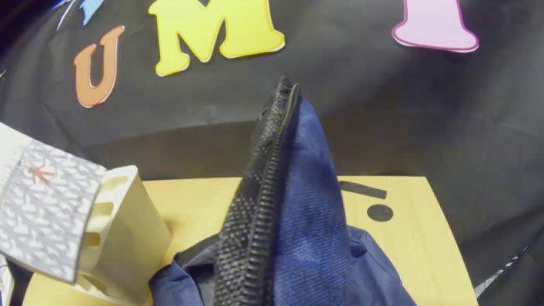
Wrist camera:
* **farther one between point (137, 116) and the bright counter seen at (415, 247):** Point (137, 116).
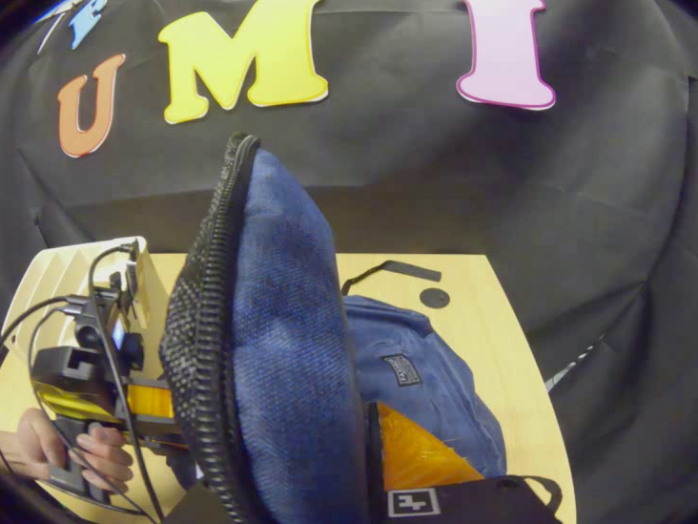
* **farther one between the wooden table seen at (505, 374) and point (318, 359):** The wooden table seen at (505, 374).
